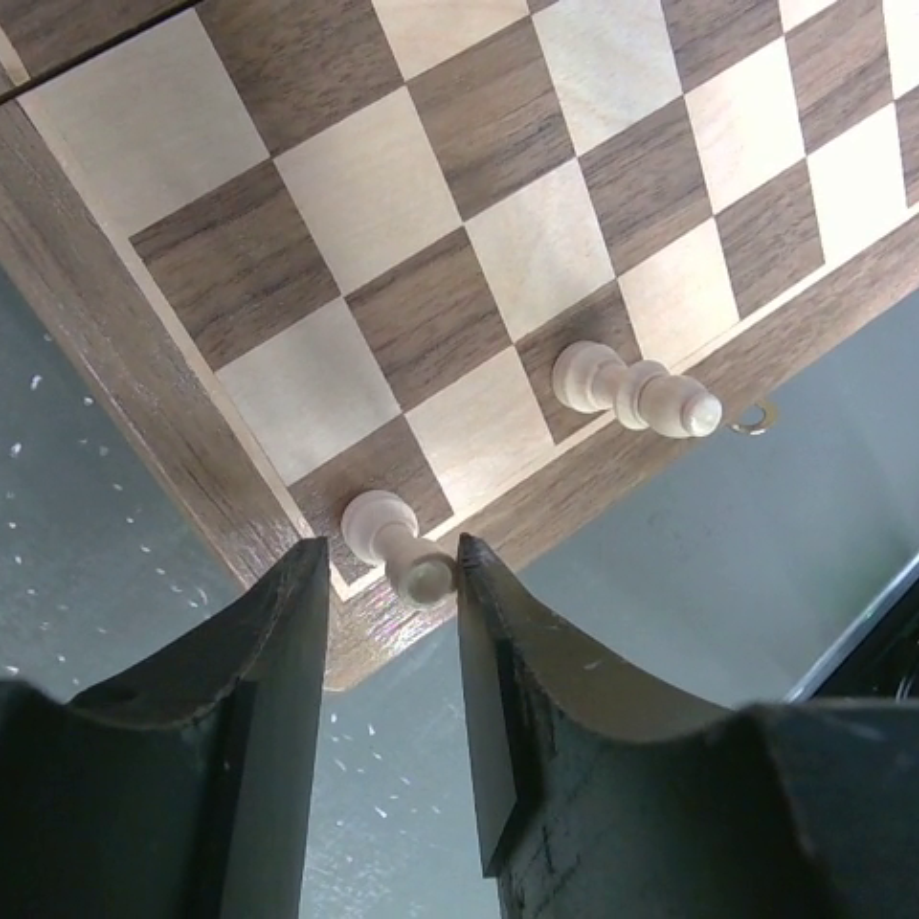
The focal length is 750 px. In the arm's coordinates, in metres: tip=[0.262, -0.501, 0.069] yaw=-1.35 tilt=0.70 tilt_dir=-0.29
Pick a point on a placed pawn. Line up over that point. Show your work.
Placed pawn: pixel (378, 521)
Going straight down, the gripper lands at: (389, 556)
Gap right in the picture: about 0.004 m
Gap up in the picture: about 0.001 m
Picture right, in the arm's axes = (cos(yaw), sin(yaw)) = (cos(-1.35), sin(-1.35)) = (0.219, -0.976)
Picture up, in the arm's axes = (-sin(yaw), cos(yaw)) = (0.976, 0.219)
Move = gap right * picture right + gap up * picture up = 0.004 * (0.219, -0.976) + 0.001 * (0.976, 0.219) = (0.002, -0.004) m
Target = tip + move = (0.262, -0.501) + (0.002, -0.004) = (0.264, -0.505) m
Length of the move = sqrt(0.002^2 + (-0.004)^2) = 0.004 m
Lined up before the move (within 0.02 m)? 0.004 < 0.02, so yes
